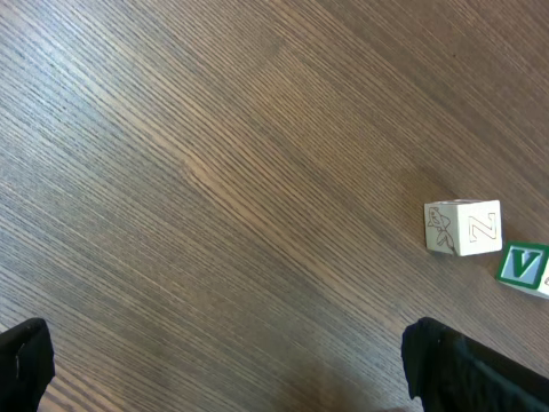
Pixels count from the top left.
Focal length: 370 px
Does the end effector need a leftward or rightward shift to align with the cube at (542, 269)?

right

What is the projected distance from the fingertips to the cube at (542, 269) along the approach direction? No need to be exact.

roughly 11 centimeters

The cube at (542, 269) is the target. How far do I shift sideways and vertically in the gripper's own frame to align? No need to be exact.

right: 19 centimeters and down: 6 centimeters

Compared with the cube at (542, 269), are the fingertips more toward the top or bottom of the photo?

bottom

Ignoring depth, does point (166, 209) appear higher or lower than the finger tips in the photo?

higher

